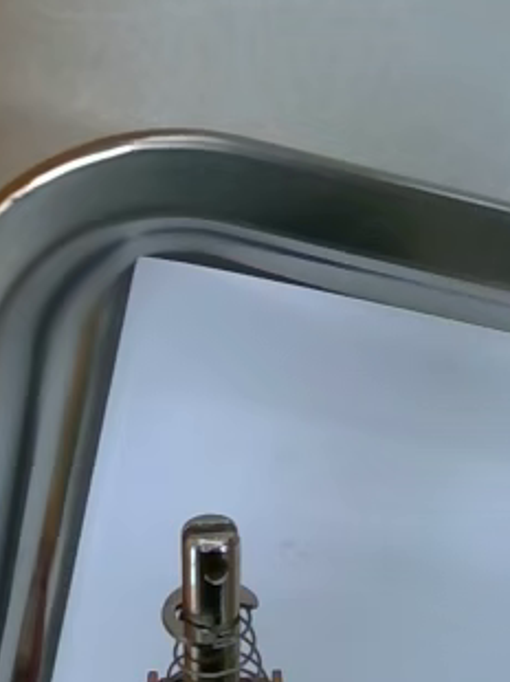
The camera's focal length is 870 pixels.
> How far does the camera sit from the spot at (359, 348)? Reply in plain English.
I'd estimate 15.7 centimetres.
> Could you work out the distance between the metal tray at pixel (18, 269) and the spot at (357, 267)? Reply in plain English.
About 4.9 centimetres, straight-line.
> Range to the metal tray at pixel (18, 269)? Reply in plain English.
12.0 centimetres from the camera.
> Would you say the spot at (324, 86) lies more than 5.9 centimetres from where the camera is? Yes or no?
yes
> How much extra distance from the camera does the spot at (34, 513) have compared with the spot at (357, 267)? Reply in plain English.
I'd say 2.2 centimetres.
> Give me the range from the camera to the spot at (108, 469). Reply in plain English.
Roughly 16.0 centimetres from the viewpoint.
> What distance separates the spot at (179, 62) from the camera? Reply in plain English.
Roughly 14.2 centimetres from the viewpoint.
